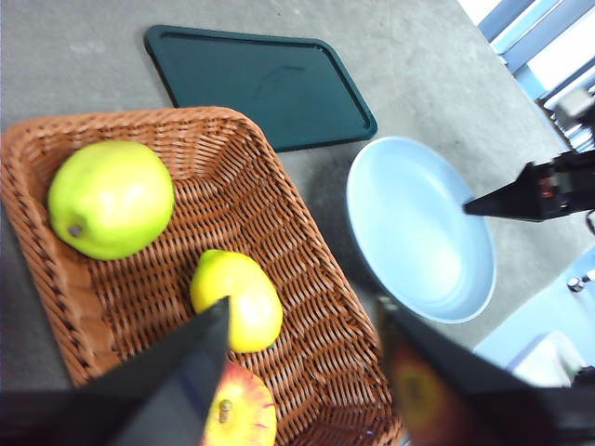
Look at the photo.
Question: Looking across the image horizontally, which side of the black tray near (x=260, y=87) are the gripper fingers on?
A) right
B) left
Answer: A) right

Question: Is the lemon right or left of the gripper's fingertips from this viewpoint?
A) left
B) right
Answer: A) left

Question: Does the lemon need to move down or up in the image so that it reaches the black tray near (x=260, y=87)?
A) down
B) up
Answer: B) up

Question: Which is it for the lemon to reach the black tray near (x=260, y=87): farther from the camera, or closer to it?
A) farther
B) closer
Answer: A) farther

